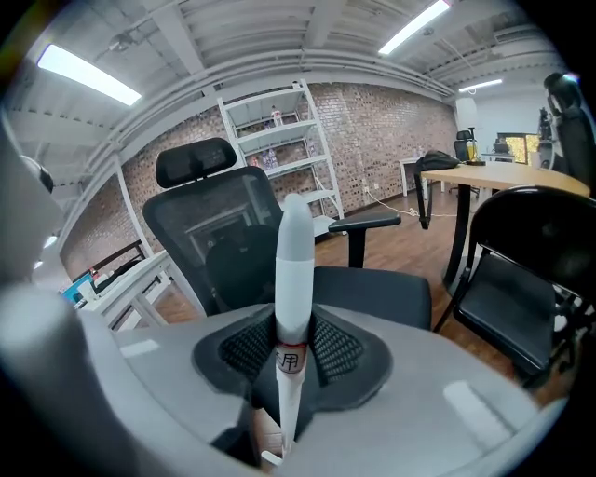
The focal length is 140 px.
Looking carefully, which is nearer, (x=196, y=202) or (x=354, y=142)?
(x=196, y=202)

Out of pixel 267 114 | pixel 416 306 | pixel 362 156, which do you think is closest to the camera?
pixel 416 306

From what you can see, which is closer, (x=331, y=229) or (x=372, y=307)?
(x=372, y=307)

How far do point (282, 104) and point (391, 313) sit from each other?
2187 millimetres

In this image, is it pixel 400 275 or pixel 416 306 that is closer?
pixel 416 306

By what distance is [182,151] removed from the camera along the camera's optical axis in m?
0.448

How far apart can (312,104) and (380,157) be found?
5.440 ft

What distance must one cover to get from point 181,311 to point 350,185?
3.012m

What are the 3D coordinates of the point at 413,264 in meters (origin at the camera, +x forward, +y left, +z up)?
(0.959, -0.976, -0.239)

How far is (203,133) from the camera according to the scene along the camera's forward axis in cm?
158.3

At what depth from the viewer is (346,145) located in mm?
2003

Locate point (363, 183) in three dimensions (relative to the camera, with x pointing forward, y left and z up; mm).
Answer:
(2239, -1192, 895)

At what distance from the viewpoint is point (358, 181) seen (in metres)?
2.207

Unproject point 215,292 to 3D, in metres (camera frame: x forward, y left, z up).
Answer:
(0.379, 0.242, -0.173)

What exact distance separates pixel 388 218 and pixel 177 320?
2015 mm

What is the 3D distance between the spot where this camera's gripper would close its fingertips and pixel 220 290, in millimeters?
378

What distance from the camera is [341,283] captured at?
458mm

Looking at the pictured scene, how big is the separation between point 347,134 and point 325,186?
3.222ft

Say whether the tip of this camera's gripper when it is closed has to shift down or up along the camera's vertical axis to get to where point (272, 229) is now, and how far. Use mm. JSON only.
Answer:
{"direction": "up", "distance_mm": 75}

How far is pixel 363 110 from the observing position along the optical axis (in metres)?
1.859

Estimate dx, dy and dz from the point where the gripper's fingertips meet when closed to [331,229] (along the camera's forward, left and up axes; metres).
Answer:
(0.389, -0.135, 0.073)

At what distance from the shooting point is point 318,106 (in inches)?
68.83

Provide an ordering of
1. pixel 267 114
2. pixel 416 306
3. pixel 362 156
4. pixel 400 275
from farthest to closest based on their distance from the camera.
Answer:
pixel 362 156, pixel 267 114, pixel 400 275, pixel 416 306

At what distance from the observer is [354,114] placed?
186.1 centimetres

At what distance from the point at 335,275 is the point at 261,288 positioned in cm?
27.4

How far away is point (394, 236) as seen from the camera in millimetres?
1403

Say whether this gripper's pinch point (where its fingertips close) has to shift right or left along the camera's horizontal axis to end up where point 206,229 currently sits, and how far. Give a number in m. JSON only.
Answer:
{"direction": "left", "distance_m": 0.295}
